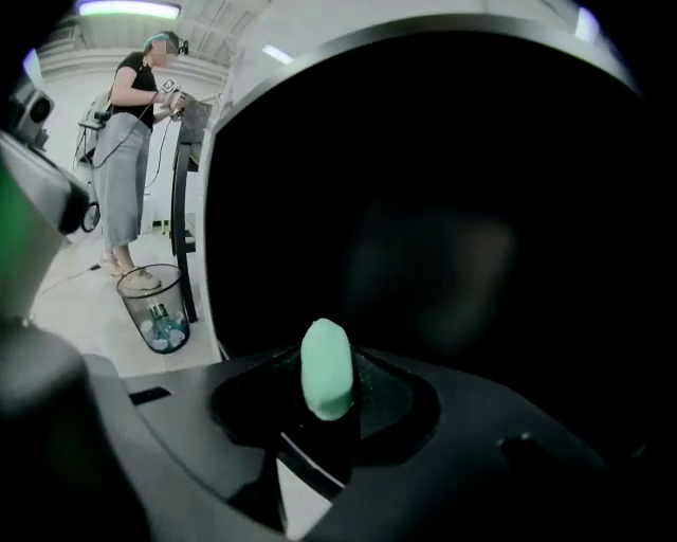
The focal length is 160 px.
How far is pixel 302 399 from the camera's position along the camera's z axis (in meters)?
0.081

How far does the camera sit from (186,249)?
0.464m

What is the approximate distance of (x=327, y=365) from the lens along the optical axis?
85 millimetres

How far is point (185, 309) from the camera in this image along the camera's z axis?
1.675ft
